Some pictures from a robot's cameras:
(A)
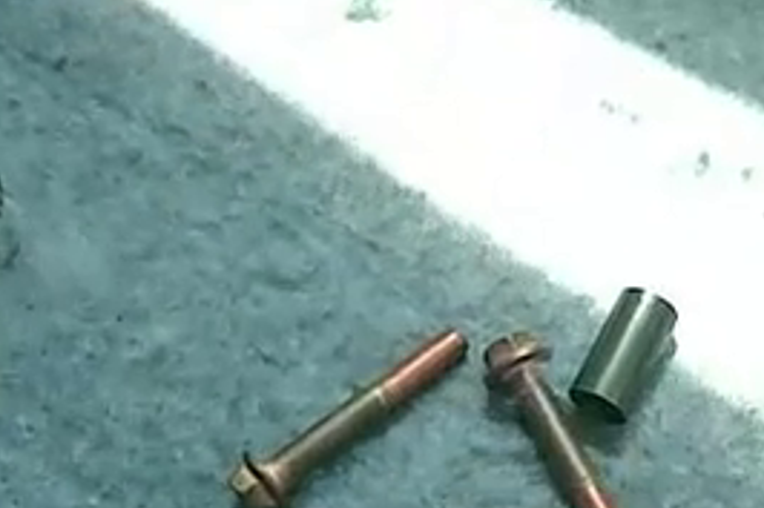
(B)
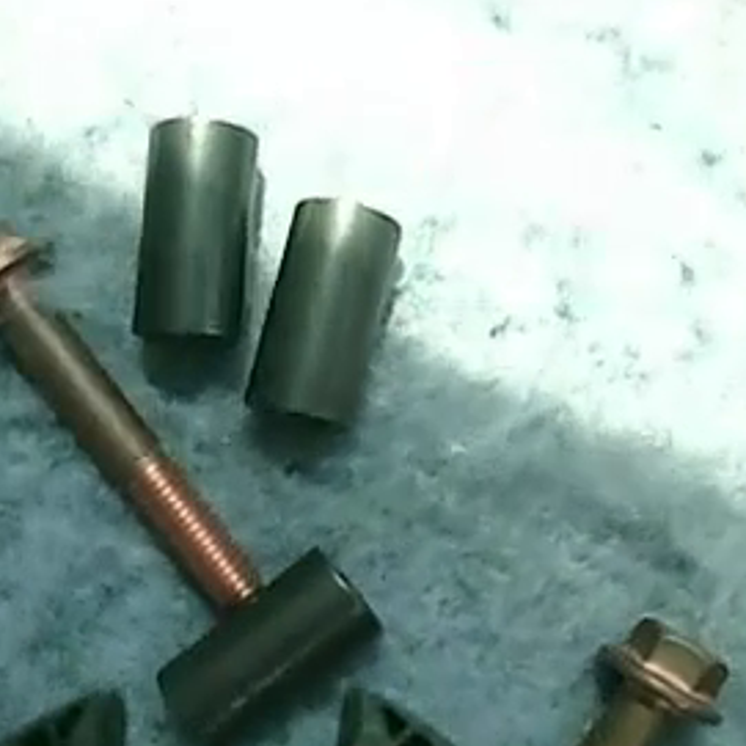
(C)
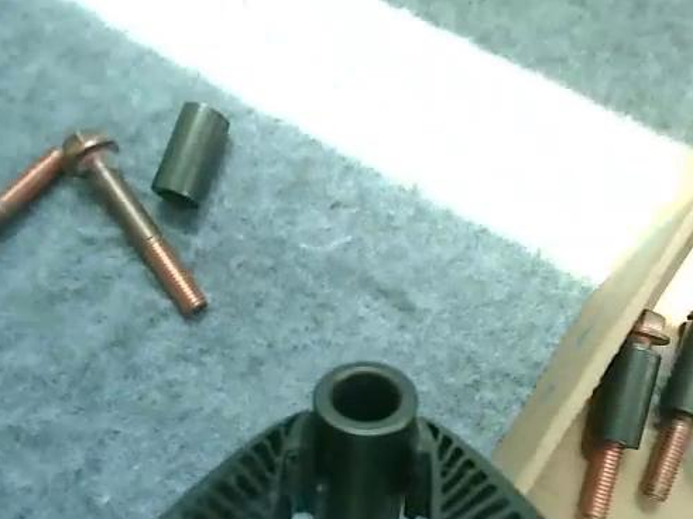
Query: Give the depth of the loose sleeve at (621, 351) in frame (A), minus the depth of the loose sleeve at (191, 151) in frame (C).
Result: 12.0 cm
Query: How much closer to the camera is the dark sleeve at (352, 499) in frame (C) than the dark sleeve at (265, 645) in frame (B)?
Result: 7.3 cm
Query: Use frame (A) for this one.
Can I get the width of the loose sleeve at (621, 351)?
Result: 1.9 cm
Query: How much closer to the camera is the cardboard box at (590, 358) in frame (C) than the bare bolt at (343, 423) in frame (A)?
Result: 15.9 cm
